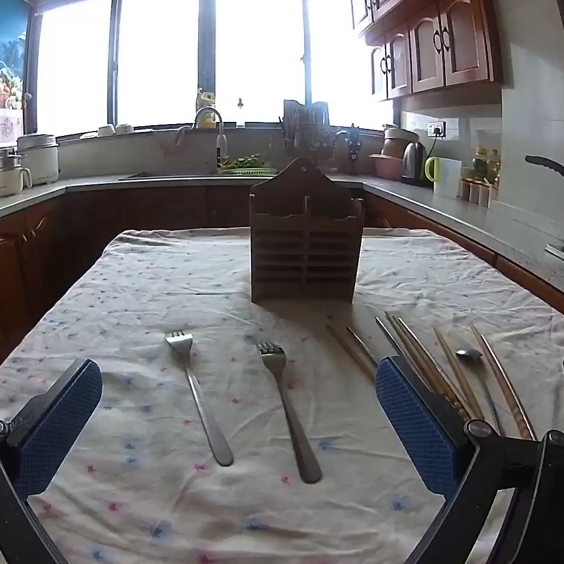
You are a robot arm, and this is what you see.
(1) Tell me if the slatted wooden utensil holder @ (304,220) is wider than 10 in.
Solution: nope
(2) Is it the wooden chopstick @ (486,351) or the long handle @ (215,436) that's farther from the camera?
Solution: the wooden chopstick
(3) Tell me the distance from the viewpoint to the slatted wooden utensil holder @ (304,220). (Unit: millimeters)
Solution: Somewhere near 407 mm.
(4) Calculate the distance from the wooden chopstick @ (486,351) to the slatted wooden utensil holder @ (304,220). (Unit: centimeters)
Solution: Approximately 28.4 cm.
